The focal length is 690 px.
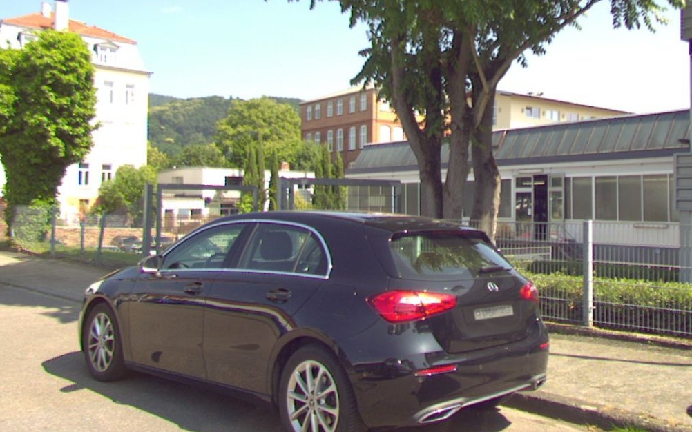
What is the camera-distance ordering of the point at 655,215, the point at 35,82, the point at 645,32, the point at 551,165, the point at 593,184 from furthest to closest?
1. the point at 551,165
2. the point at 593,184
3. the point at 655,215
4. the point at 35,82
5. the point at 645,32

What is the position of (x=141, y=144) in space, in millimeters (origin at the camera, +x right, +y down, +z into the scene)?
(-18896, -6690, 68096)

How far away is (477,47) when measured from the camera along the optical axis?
9593mm

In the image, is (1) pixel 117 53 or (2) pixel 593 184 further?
(1) pixel 117 53

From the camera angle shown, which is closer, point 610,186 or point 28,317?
point 28,317

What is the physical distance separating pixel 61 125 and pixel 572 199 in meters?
21.7

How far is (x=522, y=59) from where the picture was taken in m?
9.88

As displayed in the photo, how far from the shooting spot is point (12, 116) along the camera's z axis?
18.6m

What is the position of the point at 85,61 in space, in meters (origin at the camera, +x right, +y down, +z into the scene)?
(-6.67, -3.95, 18.87)

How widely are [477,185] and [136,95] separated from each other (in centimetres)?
6097

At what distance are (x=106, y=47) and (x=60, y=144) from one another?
175 feet

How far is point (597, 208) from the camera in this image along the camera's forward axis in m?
29.8

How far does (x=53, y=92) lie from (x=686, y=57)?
1502 centimetres

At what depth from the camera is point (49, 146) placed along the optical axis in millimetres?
18811

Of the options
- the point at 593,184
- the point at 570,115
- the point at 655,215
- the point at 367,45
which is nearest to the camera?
the point at 367,45

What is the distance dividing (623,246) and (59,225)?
21577mm

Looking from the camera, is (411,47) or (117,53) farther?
(117,53)

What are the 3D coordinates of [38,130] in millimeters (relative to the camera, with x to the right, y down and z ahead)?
(-7646, -2160, 18575)

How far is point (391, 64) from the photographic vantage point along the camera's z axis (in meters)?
11.1

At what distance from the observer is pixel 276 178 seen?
71139mm

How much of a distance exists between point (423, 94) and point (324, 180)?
63.1 metres

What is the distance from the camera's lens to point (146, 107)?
2693 inches

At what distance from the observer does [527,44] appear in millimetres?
9451
